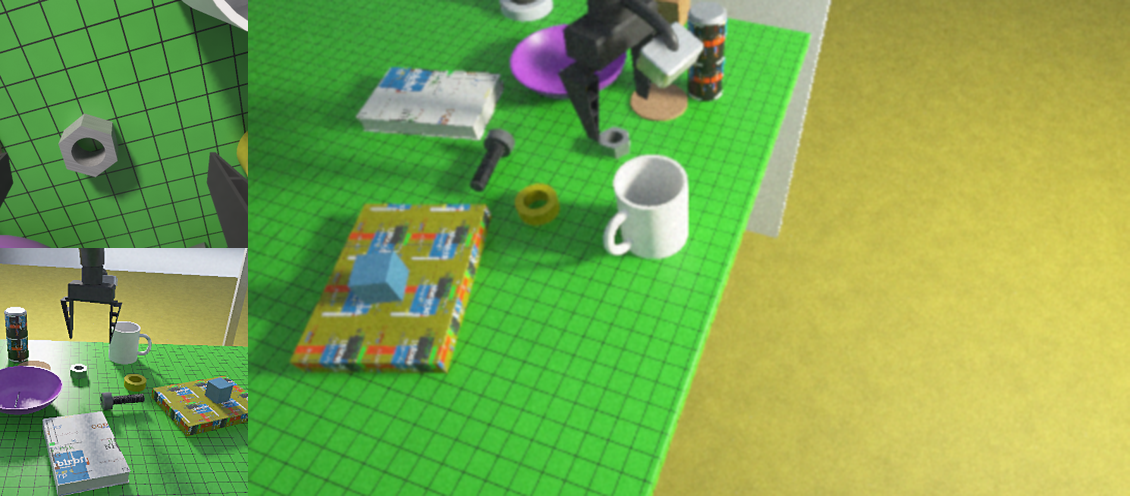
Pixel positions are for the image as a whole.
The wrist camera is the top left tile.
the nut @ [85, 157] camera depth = 0.23m
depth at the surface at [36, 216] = 0.27m
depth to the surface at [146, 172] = 0.24m
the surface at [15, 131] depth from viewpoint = 0.23m
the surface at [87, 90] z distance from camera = 0.21m
